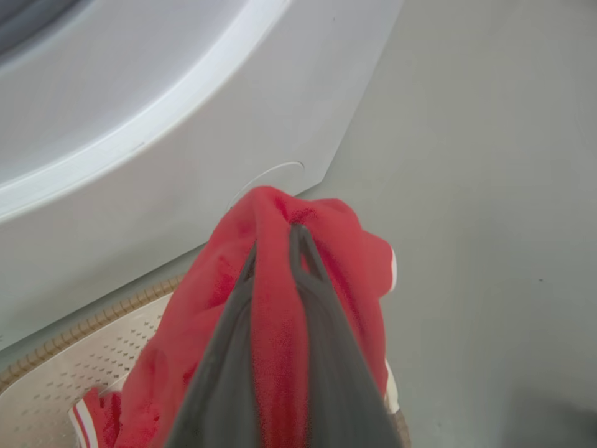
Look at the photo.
[request] i need the depth for point (389, 139)
In meters, please. Digits only.
[reply] 0.534
[request] How far is it from point (389, 139) over to point (548, 154)? In meters, please. Digits only.
[reply] 0.305
[request] I need the depth offset of point (594, 61) relative to point (167, 122), please. In meters, please. Digits only.
[reply] 0.485
[request] From where the camera is, is point (221, 84) the more distant one compared to point (449, 305)?
[reply] No.
